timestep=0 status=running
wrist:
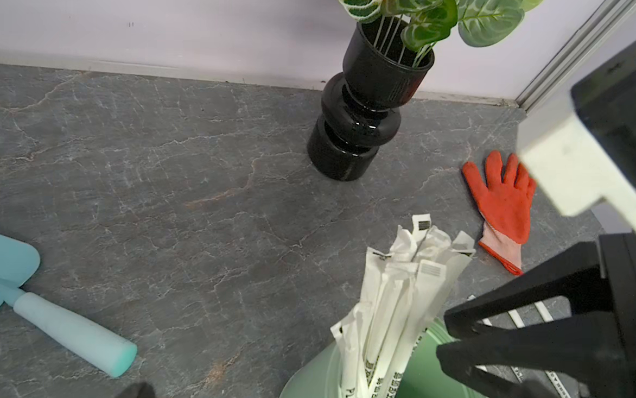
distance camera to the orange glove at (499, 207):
56 cm.
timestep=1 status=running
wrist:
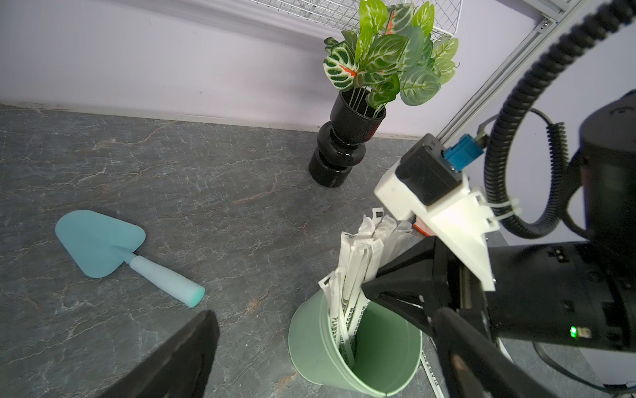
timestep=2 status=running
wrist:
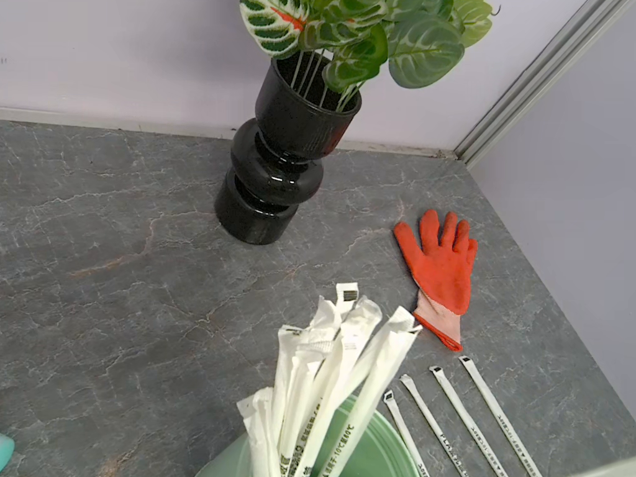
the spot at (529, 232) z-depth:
80 cm.
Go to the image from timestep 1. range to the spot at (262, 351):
30 cm.
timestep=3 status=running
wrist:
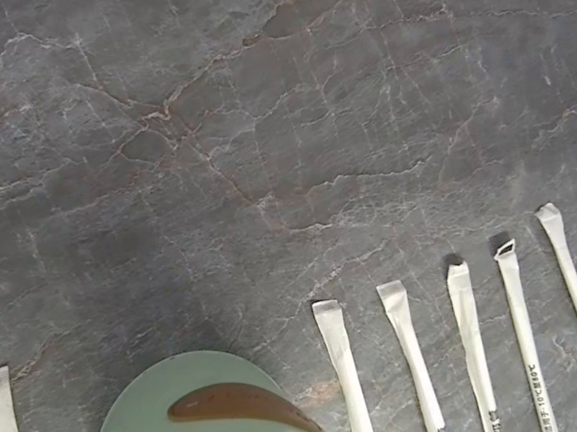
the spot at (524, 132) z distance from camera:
34 cm.
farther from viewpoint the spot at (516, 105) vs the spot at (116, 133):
The spot at (516, 105).
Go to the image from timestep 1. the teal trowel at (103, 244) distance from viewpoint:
30 cm.
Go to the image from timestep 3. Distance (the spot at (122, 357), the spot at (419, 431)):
17 cm.
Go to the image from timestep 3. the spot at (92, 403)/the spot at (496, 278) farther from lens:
The spot at (496, 278).
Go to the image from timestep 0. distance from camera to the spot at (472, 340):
16 cm.
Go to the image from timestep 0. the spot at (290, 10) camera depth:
50 cm.
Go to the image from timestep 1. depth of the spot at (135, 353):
26 cm.
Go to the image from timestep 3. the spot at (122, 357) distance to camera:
27 cm.
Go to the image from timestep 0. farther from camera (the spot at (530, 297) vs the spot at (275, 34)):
The spot at (275, 34).
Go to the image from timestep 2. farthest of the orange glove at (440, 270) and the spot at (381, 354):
The orange glove at (440, 270).
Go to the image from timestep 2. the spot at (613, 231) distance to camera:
71 cm.
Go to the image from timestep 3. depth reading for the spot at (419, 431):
31 cm.
